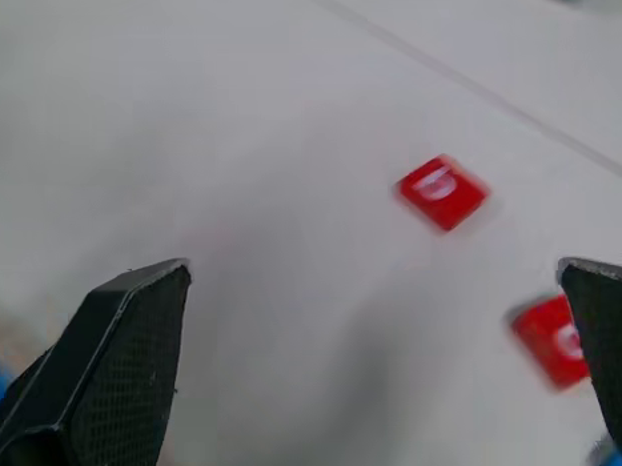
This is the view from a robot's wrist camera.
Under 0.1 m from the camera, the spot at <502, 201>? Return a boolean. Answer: false
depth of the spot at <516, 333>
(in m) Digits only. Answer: 0.207
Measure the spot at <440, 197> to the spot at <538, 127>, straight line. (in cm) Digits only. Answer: 10.6
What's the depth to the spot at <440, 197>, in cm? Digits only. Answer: 23.8
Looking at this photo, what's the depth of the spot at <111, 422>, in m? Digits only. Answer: 0.065
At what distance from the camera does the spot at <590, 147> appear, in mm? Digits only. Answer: 301
